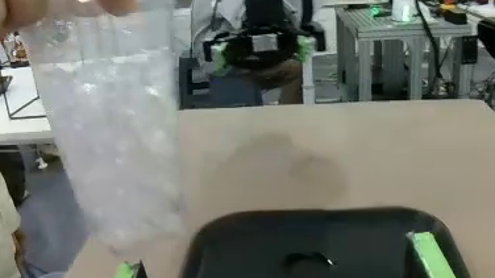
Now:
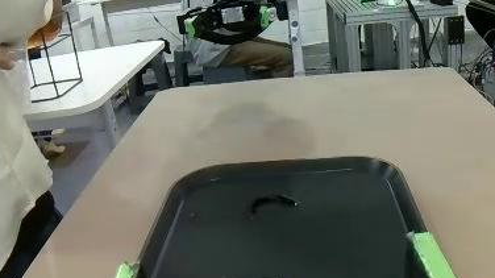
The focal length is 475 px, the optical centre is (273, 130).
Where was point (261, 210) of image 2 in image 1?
[296, 269]
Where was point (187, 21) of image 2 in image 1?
[215, 48]
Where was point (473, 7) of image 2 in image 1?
[485, 25]
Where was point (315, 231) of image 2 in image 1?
out of view
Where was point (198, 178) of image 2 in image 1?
[222, 228]
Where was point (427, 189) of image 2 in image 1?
[474, 248]
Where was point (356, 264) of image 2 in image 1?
out of view
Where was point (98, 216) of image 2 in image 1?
[111, 266]
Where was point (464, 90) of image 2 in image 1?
out of view
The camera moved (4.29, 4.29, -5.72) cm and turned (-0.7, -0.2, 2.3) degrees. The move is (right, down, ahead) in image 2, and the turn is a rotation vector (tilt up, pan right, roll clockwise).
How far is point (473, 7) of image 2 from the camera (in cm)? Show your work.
Same point in image 1: (485, 25)
Lens distortion: too large to triangulate
Depth by eye: about 280.5 cm
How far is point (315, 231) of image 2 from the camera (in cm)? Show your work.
Same point in image 1: out of view, so can't triangulate
Depth by eye: about 46.8 cm
